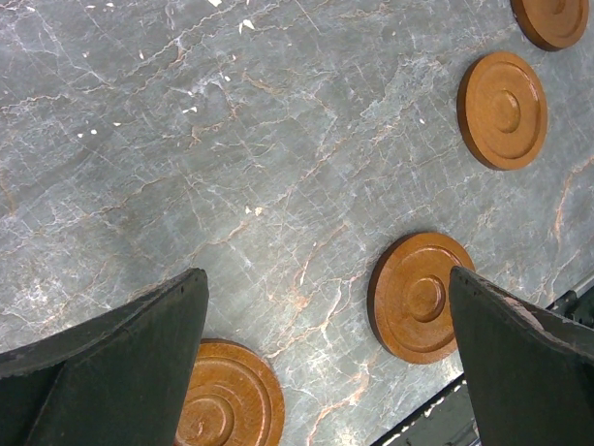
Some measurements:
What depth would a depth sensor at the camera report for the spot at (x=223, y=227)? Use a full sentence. The distance between the lens and the spot at (x=223, y=227) is 0.286 m.
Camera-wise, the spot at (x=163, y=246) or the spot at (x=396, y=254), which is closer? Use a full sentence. Of the two, the spot at (x=163, y=246) and the spot at (x=396, y=254), the one nearest the camera is the spot at (x=163, y=246).
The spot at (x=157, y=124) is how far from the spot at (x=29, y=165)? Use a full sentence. The vector from the spot at (x=29, y=165) to the spot at (x=157, y=124) has a length of 0.073 m.
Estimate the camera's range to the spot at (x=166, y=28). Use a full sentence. The distance from the camera to the spot at (x=166, y=28) comes out to 0.271 m.
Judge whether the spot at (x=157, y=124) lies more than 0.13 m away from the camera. yes
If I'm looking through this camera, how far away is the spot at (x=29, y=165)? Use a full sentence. Relative to the camera, the spot at (x=29, y=165) sits at a depth of 0.245 m.
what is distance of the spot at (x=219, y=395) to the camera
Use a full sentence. The distance from the camera to the spot at (x=219, y=395) is 0.278 m.
